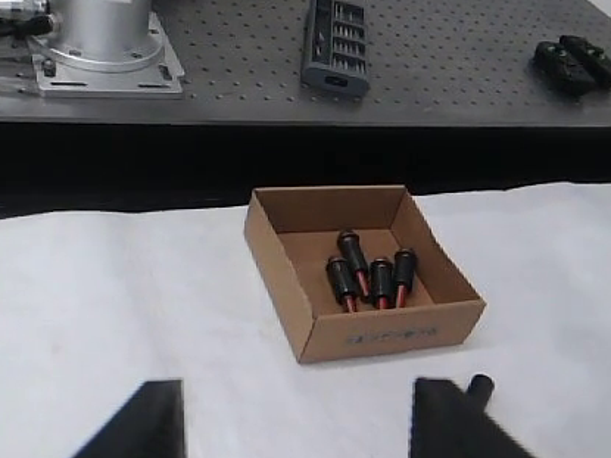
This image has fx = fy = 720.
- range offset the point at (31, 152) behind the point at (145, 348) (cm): 9
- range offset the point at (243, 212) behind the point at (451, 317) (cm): 10
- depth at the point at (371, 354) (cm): 56
